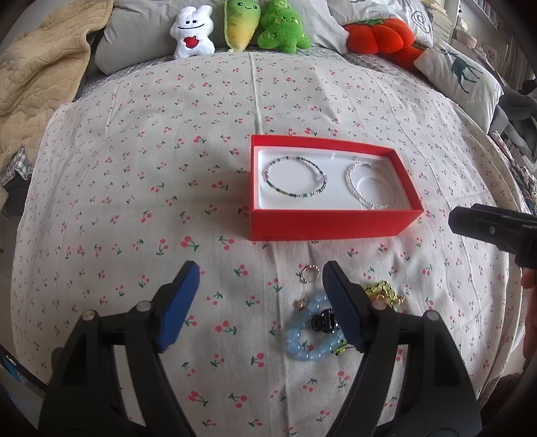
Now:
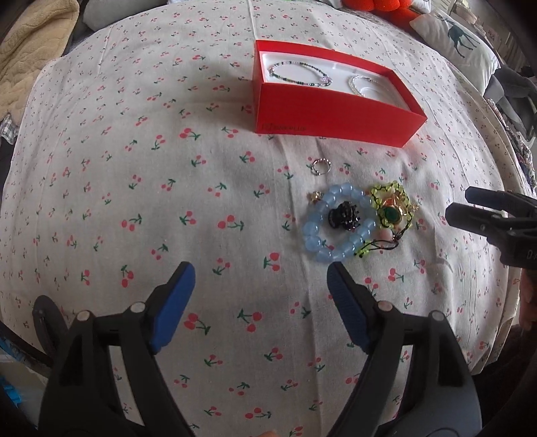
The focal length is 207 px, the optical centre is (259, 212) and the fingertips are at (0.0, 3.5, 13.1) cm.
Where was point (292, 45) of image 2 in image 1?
[289, 138]
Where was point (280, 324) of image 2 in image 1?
[261, 404]
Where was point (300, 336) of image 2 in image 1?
[277, 413]
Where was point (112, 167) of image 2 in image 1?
[123, 263]
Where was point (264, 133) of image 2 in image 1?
[258, 240]
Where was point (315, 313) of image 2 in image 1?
[290, 399]
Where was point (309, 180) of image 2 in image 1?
[297, 288]
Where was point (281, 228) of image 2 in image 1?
[268, 333]
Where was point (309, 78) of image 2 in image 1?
[304, 181]
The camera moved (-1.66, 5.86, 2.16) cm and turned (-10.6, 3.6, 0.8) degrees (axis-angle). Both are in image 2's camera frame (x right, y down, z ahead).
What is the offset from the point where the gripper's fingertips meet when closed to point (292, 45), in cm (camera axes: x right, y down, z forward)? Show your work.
Same point in image 1: (289, 138)
Lens distortion: too large to triangulate
Estimated depth ≈ 15.3 cm
Right of the camera ≈ 3.2 cm
Down from the camera ≈ -16.4 cm
Offset = (right, down, depth) - fingertips = (3.2, -16.4, 15.3) - (0.0, 3.5, 13.1) = (3.2, -19.9, 2.2) cm
Would the fingertips close on that exact spot? no
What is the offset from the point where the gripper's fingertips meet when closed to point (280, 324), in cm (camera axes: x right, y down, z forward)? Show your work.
Same point in image 1: (261, 404)
Lens distortion: large, but it mostly cancels out here
Corrected for the turn = (261, 404) rotated by (10.6, -3.6, -0.8) degrees = (251, 343)
Disparity in x = 251 - 280 = -29 px
Pixels from centre = 251 - 259 = -8 px
Depth = (focal length · move right - pixels from centre · move ahead) / disparity = (207 · (-1.66) - (-8) · 2.16) / (-29) = (-343.62 - (-17.28)) / (-29) = -326.34 / (-29) = 11.3 cm
Right of the camera ≈ 1.3 cm
Down from the camera ≈ 6.8 cm
Offset = (right, down, depth) - fingertips = (1.3, 6.8, 11.3) - (0.0, 3.5, 13.1) = (1.3, 3.3, -1.8) cm
Would the fingertips close on that exact spot? no
